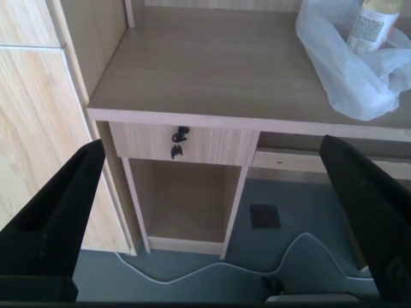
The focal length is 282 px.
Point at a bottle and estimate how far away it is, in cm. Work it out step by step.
Pixel: (371, 21)
Opposite edges: (357, 17), (388, 30)
Size in pixels = √((388 - 357)² + (30 - 17)²) = 34 px
True size ≈ 5.9 cm
Depth = focal length · true size / size in pixels = 282 · 5.9 / 34 = 48.9 cm
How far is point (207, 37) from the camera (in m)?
0.674
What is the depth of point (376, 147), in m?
0.561
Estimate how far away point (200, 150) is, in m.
0.583
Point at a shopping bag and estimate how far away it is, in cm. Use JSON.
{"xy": [347, 78], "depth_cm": 47.7}
